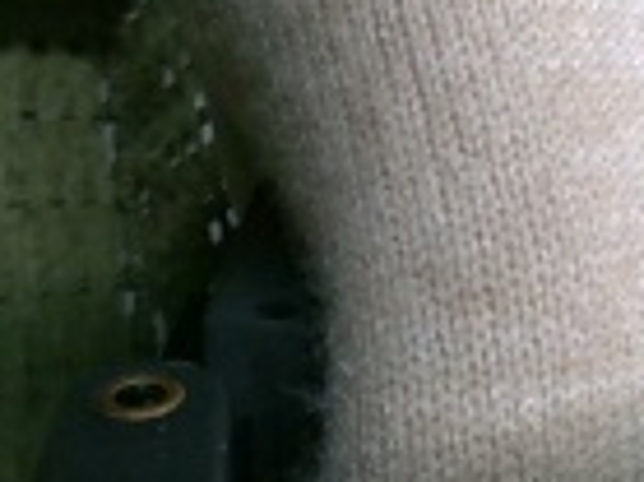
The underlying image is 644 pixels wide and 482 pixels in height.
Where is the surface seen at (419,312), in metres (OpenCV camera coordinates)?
(0.008, 0.006, 0.078)

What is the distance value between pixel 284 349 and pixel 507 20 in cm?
3.1

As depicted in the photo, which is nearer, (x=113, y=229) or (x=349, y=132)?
(x=349, y=132)

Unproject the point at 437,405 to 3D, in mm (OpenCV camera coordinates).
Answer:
(9, 13, 77)

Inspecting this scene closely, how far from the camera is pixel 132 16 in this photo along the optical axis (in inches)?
12.30

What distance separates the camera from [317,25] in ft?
0.258

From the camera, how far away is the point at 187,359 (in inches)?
3.40

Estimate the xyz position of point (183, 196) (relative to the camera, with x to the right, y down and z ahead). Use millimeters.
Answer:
(-37, -12, 282)

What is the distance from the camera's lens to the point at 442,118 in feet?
0.253

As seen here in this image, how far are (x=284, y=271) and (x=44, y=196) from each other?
0.747 feet

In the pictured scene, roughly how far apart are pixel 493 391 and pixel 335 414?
13mm

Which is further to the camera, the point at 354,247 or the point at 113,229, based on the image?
the point at 113,229

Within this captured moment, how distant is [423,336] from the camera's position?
0.078 metres

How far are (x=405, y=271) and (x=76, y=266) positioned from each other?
0.774 ft

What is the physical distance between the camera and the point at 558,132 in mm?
77

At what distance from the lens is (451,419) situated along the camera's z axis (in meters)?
0.077

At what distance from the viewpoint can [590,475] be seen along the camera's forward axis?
7.6cm

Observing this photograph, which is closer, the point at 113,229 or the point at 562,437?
the point at 562,437

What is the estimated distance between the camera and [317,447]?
0.265 ft
